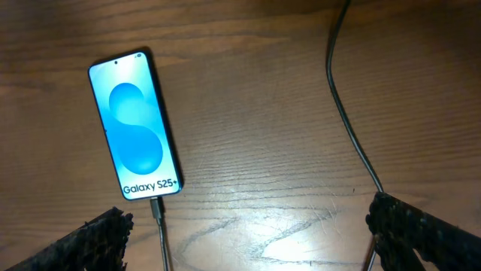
the phone real-world length (cm): 16.0
